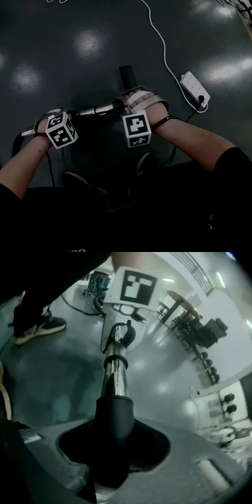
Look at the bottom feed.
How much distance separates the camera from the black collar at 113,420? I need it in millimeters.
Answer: About 78 mm.
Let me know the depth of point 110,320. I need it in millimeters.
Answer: Roughly 134 mm.
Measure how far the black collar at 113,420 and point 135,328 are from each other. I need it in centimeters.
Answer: Somewhere around 18.7 cm.
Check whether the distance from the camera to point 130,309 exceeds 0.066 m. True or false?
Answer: true
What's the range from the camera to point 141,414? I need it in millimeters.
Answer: I'd say 275 mm.
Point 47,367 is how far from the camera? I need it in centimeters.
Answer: Maybe 18.2 cm.
